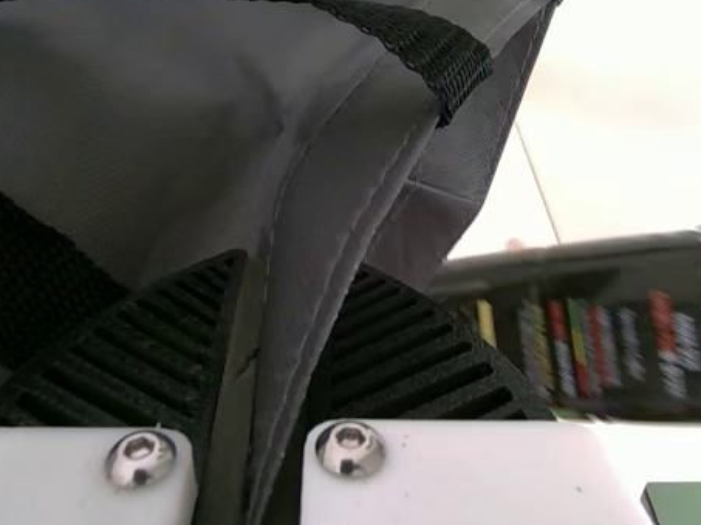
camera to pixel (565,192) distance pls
Relative to the camera, pixel (565,192) sits at a depth of 82.6 centimetres.
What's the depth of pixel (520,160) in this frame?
The distance between the lens and pixel (520,160) is 81.9 centimetres.
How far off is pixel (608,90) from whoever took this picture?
The z-distance from the camera to pixel (608,90) is 75.3 centimetres.
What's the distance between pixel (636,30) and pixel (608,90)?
The real-world distance between pixel (636,30) and pixel (608,90) is approximately 7.6 centimetres.
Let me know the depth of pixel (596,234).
Relative to the camera, pixel (596,234) sits at a depth of 81.9 centimetres.
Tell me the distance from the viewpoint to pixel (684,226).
Along the camera's viewing axis, pixel (684,226) is 75.2 centimetres out.
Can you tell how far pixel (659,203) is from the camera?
The distance between the lens and pixel (659,203) is 75.9 centimetres.
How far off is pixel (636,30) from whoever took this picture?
The camera sees pixel (636,30) at a depth of 71.4 centimetres.
